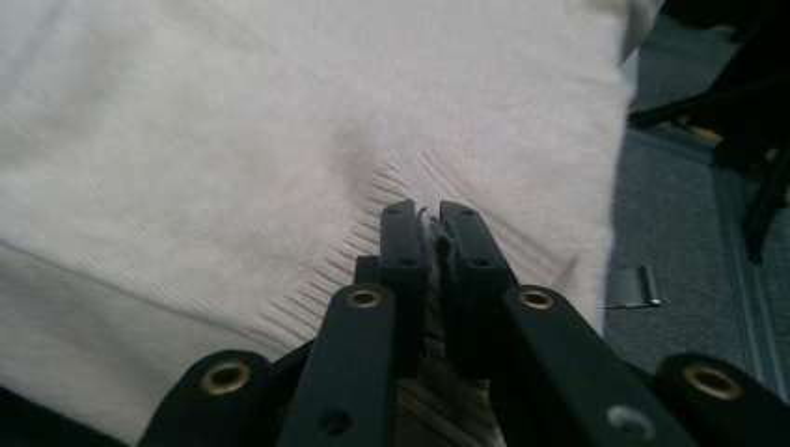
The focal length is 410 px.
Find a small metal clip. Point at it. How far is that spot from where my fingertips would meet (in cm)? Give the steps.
Where the fingertips would meet: at (426, 247), depth ≈ 11.2 cm
Small metal clip: at (638, 285), depth ≈ 18.6 cm
Forward = object depth - fingertip depth = 18.6 - 11.2 = 7.4 cm
Right of the fingertips ≈ 10.4 cm
Down from the fingertips ≈ 2.2 cm
Straight-line distance = √(forward² + right² + down²) = √(7.4² + 10.4² + 2.2²) = 13.0 cm
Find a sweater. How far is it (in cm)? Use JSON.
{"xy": [410, 187], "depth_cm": 12.5}
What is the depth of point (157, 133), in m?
0.151
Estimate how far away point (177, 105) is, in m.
0.161
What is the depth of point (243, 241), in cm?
12.9
